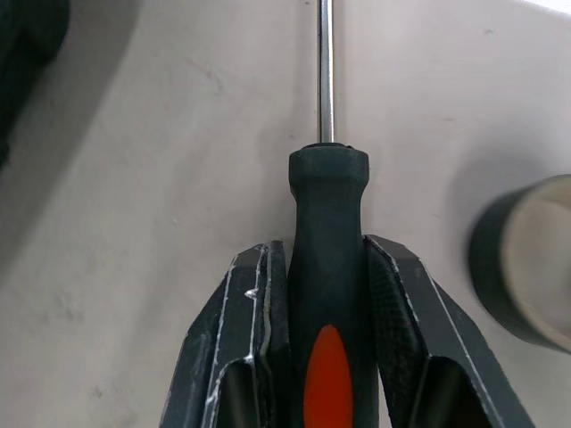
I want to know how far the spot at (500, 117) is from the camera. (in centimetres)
11.5 centimeters
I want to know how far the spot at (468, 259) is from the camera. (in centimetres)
10.7 centimeters
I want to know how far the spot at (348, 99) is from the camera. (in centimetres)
11.1 centimeters
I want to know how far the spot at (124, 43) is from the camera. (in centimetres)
10.9 centimeters
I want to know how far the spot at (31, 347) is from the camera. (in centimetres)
9.5 centimeters
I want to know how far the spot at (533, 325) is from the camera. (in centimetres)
9.3 centimeters
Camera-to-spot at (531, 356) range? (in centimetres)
10.2 centimeters
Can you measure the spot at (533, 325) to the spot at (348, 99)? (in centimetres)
8.3 centimeters
